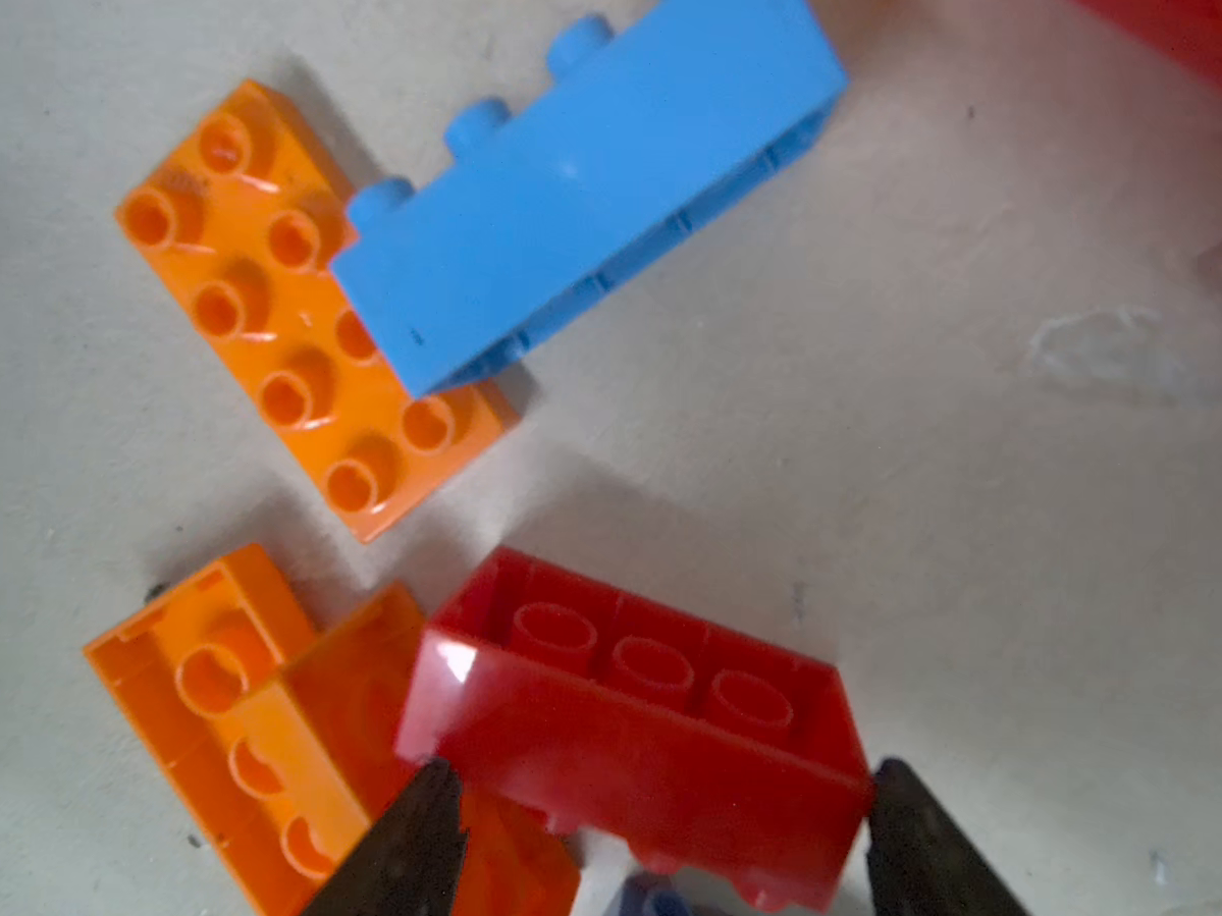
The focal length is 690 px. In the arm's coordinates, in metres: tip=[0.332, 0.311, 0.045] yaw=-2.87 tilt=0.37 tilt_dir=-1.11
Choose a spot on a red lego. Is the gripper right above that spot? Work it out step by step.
Red lego: at (590, 703)
Spot straight below the gripper: (656, 819)
Gap right in the image ≈ -0.009 m
Gap up in the image ≈ 0.016 m
Image right, in the arm's axes = (cos(yaw), sin(yaw)) = (cos(-2.87), sin(-2.87)) = (-0.963, -0.268)
Image up, in the arm's axes = (-sin(yaw), cos(yaw)) = (0.268, -0.963)
Move = gap right · image right + gap up · image up = -0.009 · (-0.963, -0.268) + 0.016 · (0.268, -0.963) = (0.013, -0.013) m
New position = tip + move = (0.332, 0.311) + (0.013, -0.013) = (0.345, 0.298) m
Length of the move = √(0.013² + (-0.013)²) = 0.018 m
Lined up (within 0.02 m)? 0.018 < 0.02, so yes
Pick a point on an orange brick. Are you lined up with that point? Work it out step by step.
Orange brick: at (237, 223)
Spot straight below the gripper: (656, 819)
Gap right in the image ≈ -0.067 m
Gap up in the image ≈ 0.079 m
Image right, in the arm's axes = (cos(yaw), sin(yaw)) = (cos(-2.87), sin(-2.87)) = (-0.963, -0.268)
Image up, in the arm's axes = (-sin(yaw), cos(yaw)) = (0.268, -0.963)
Move = gap right · image right + gap up · image up = -0.067 · (-0.963, -0.268) + 0.079 · (0.268, -0.963) = (0.086, -0.058) m
New position = tip + move = (0.332, 0.311) + (0.086, -0.058) = (0.418, 0.253) m
Length of the move = √(0.086² + (-0.058)²) = 0.104 m
Lined up (within 0.02 m)? 0.104 ≥ 0.02, so no
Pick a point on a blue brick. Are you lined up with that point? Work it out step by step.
Blue brick: at (679, 109)
Spot straight below the gripper: (656, 819)
Gap right in the image ≈ 0.003 m
Gap up in the image ≈ 0.086 m
Image right, in the arm's axes = (cos(yaw), sin(yaw)) = (cos(-2.87), sin(-2.87)) = (-0.963, -0.268)
Image up, in the arm's axes = (-sin(yaw), cos(yaw)) = (0.268, -0.963)
Move = gap right · image right + gap up · image up = 0.003 · (-0.963, -0.268) + 0.086 · (0.268, -0.963) = (0.020, -0.084) m
New position = tip + move = (0.332, 0.311) + (0.020, -0.084) = (0.352, 0.227) m
Length of the move = √(0.020² + (-0.084)²) = 0.086 m
Lined up (within 0.02 m)? 0.086 ≥ 0.02, so no
